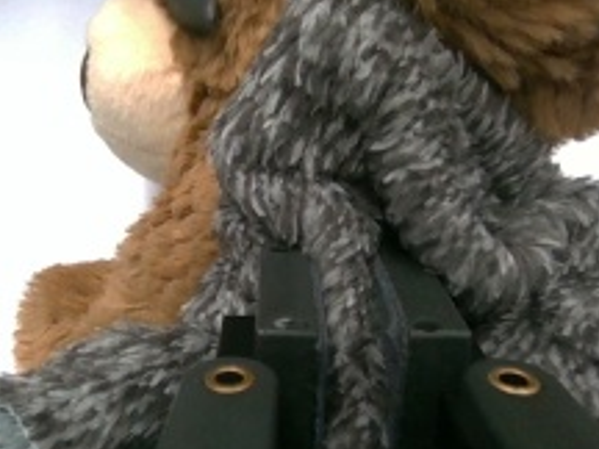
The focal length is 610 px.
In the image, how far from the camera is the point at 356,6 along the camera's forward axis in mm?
90

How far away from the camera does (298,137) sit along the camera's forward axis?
94 millimetres

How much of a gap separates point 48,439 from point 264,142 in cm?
5.2

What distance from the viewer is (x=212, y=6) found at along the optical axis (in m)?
0.147

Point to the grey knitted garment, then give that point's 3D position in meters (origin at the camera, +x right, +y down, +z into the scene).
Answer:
(461, 184), at (0.024, -0.006, 0.090)

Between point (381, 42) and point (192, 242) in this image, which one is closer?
point (381, 42)

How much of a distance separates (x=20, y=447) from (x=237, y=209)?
0.157 ft

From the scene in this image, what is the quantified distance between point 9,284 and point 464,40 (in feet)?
0.599

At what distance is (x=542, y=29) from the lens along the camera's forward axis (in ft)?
0.288

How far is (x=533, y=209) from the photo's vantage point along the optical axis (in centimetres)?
9.6

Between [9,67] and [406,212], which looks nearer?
[406,212]

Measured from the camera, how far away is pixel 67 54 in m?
0.277

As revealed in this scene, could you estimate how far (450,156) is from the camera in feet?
0.298

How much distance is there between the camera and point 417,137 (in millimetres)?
89

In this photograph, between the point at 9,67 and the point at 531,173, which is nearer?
the point at 531,173

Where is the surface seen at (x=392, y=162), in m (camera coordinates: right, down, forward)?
(0.014, -0.009, 0.090)

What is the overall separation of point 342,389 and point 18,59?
0.253m

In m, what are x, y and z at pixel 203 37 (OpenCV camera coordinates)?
(-0.024, -0.047, 0.150)
